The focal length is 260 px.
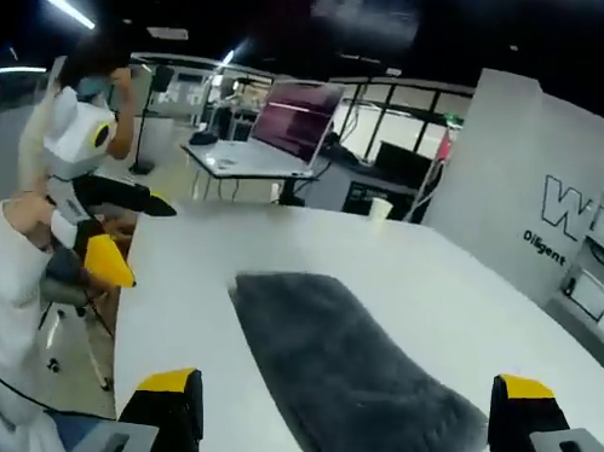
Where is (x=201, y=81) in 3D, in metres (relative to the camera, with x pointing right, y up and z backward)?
(-2.361, 3.316, -4.830)

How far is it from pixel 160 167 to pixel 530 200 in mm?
4626

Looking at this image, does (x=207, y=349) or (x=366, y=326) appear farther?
(x=366, y=326)

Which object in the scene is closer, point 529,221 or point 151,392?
point 151,392

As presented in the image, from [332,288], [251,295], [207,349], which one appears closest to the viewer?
[207,349]

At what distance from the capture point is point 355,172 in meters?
2.332

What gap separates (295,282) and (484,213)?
2.667 m

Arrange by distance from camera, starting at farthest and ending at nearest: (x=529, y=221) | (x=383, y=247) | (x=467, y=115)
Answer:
1. (x=467, y=115)
2. (x=529, y=221)
3. (x=383, y=247)

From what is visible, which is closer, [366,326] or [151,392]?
[151,392]

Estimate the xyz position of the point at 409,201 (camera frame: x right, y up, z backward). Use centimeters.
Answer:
(125.1, 31.6, -281.7)

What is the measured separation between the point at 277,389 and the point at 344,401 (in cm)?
7.1

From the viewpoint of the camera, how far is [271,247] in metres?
0.516

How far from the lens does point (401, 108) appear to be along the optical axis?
3.922 m

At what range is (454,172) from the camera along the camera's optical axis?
8.098 feet

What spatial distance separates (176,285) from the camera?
0.332 metres

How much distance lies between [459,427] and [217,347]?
28.7 cm

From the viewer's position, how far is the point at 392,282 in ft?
1.706

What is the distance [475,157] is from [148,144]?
4.165 metres

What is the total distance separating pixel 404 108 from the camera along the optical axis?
385.4cm

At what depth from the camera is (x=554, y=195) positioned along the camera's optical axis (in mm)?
1566

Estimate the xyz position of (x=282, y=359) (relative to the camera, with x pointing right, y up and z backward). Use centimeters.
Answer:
(-2.5, -14.5, -25.3)

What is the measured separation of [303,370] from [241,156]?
53.5cm

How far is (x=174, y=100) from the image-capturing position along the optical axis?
15.384 ft
